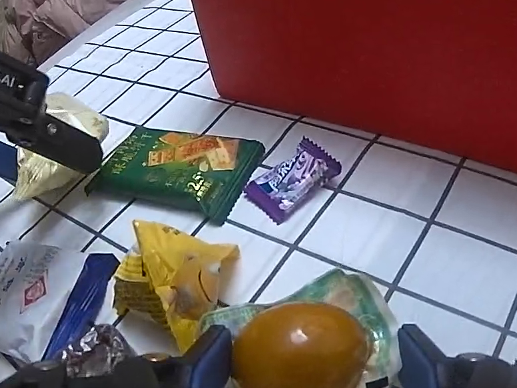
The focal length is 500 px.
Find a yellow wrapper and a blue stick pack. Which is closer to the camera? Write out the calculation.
Yellow wrapper: at (176, 279), depth ≈ 16.3 cm
Blue stick pack: at (80, 309), depth ≈ 19.0 cm
Depths: 16.3 < 19.0
Closer to the camera: yellow wrapper
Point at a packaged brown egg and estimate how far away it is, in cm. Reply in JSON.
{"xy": [301, 363], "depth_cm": 12.5}
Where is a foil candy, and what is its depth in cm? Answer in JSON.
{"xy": [96, 349], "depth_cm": 15.3}
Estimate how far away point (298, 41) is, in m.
0.23
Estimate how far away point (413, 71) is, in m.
0.21
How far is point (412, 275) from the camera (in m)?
0.20
